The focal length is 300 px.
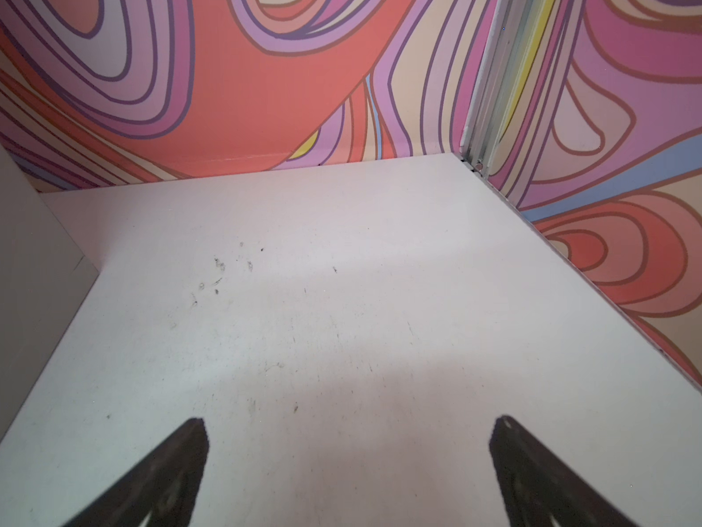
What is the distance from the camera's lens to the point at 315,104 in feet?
1.246

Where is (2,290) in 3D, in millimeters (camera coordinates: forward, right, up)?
(170, -202, -15)

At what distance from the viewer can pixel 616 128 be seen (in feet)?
0.904

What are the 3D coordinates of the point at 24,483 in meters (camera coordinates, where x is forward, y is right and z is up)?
(0.148, -0.165, -0.105)

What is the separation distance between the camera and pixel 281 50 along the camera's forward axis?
33.7 centimetres

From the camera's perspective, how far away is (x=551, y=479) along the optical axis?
69 mm

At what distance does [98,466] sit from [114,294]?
12.5cm

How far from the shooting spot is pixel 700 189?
0.226 m

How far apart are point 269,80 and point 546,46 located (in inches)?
12.44

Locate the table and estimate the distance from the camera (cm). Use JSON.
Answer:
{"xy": [308, 298], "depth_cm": 23.7}

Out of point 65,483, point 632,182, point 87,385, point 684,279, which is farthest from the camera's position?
point 632,182

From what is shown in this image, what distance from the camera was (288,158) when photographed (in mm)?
414

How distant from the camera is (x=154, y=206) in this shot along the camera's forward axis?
31.9 centimetres

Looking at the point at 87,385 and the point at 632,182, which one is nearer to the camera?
the point at 87,385

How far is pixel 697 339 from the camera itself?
0.785 feet

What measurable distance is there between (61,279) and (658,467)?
38.7 centimetres

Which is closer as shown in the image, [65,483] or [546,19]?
[65,483]

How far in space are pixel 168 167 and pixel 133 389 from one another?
29.9 centimetres
